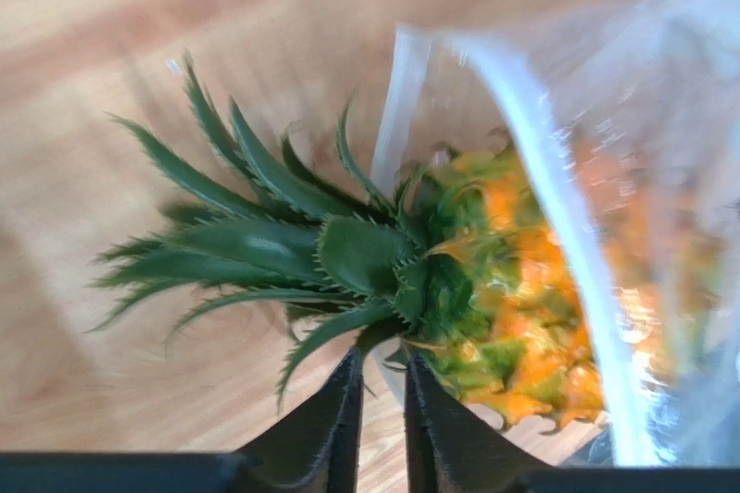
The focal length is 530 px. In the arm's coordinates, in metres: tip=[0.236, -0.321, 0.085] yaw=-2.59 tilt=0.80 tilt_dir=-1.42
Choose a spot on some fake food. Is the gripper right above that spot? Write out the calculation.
Fake food: at (493, 279)
Going straight down, the gripper lands at: (362, 346)
Error right in the image ≈ 0.031 m
Error up in the image ≈ 0.023 m
Image right, in the arm's axes = (cos(yaw), sin(yaw)) = (cos(-2.59), sin(-2.59)) = (-0.852, -0.524)
Image up, in the arm's axes = (-sin(yaw), cos(yaw)) = (0.524, -0.852)
Move = error right × image right + error up × image up = 0.031 × (-0.852, -0.524) + 0.023 × (0.524, -0.852) = (-0.014, -0.036) m
Goal = tip + move = (0.236, -0.321) + (-0.014, -0.036) = (0.222, -0.357) m
Length of the move = √((-0.014)² + (-0.036)²) = 0.039 m
Lined up (within 0.02 m)? 0.039 ≥ 0.02, so no
